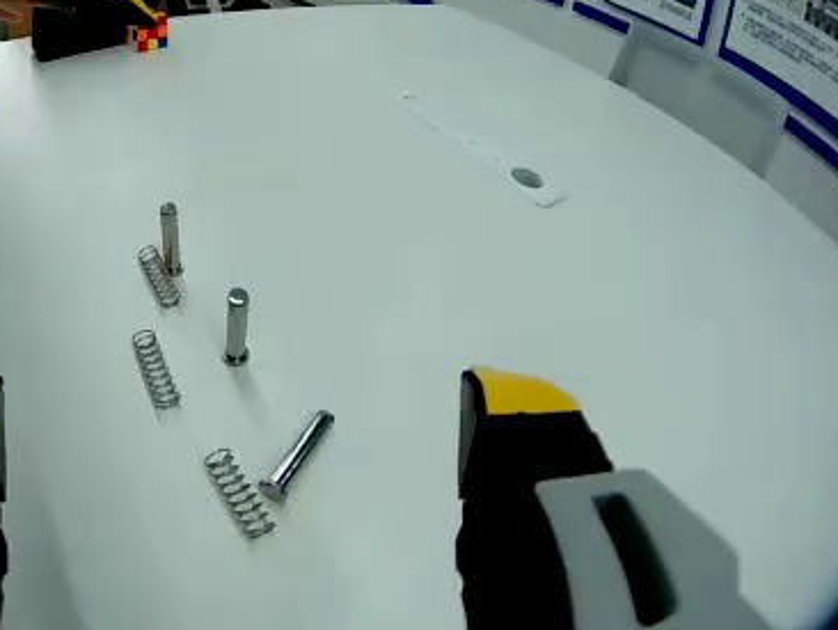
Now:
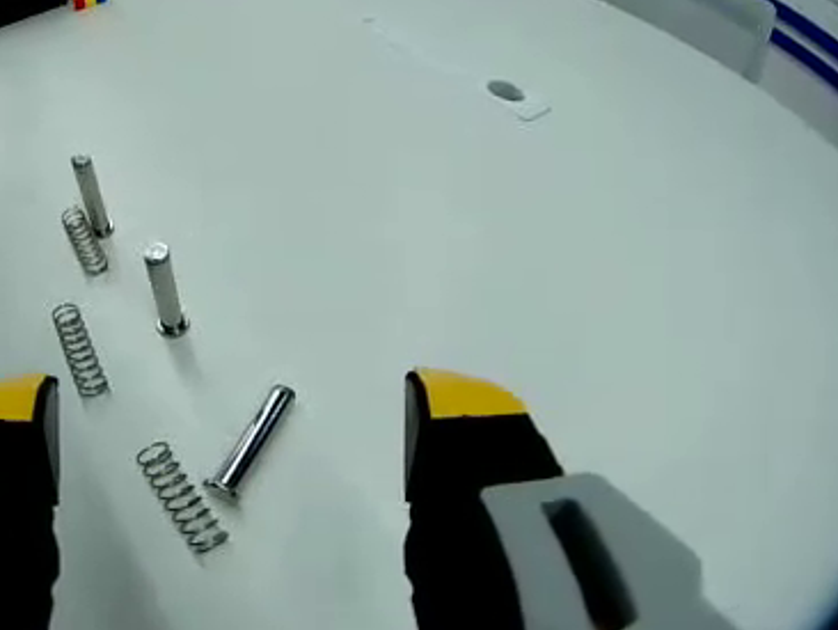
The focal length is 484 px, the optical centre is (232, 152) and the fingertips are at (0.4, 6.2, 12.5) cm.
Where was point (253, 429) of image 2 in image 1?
[298, 444]
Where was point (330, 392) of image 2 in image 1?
[365, 419]
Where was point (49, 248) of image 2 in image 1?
[122, 279]
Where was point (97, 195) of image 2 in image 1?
[175, 239]
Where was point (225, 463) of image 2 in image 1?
[275, 469]
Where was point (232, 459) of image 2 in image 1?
[281, 466]
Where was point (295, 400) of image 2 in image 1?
[334, 423]
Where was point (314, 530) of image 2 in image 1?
[346, 526]
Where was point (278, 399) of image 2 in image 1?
[320, 422]
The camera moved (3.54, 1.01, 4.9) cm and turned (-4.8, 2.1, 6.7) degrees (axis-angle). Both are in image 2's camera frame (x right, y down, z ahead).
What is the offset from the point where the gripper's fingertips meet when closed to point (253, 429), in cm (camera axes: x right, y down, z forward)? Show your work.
Match in image 1: (298, 444)
Lens distortion: too large to triangulate
Estimated depth: about 18.2 cm
Right of the camera: about 0.9 cm
Down from the camera: about 11.8 cm
From the fingertips = (right, down, depth) - fingertips = (0.9, 11.8, 18.2) - (0.4, 6.2, 12.5) = (0.5, 5.6, 5.7) cm
Between the fingers? no
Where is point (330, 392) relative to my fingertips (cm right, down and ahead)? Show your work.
Match in image 1: (365, 419)
Lens distortion: too large to triangulate
Estimated depth: about 20.1 cm
Right of the camera: about 4.5 cm
Down from the camera: about 11.1 cm
From the fingertips = (right, down, depth) - fingertips = (4.5, 11.1, 20.1) - (0.4, 6.2, 12.5) = (4.1, 4.9, 7.6) cm
Between the fingers? no
